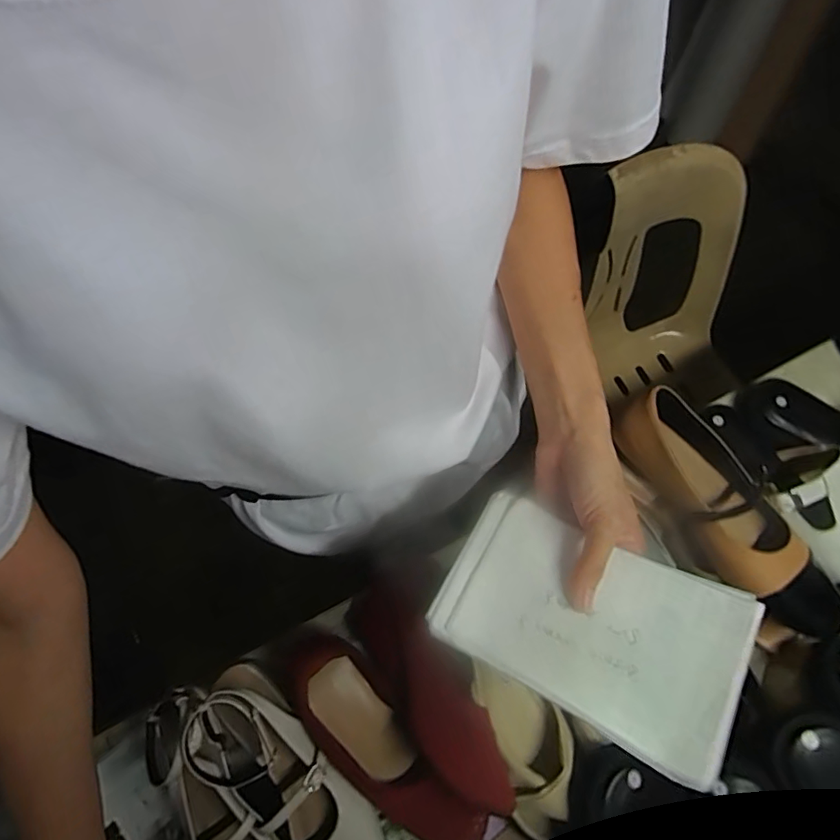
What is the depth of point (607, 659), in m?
0.30
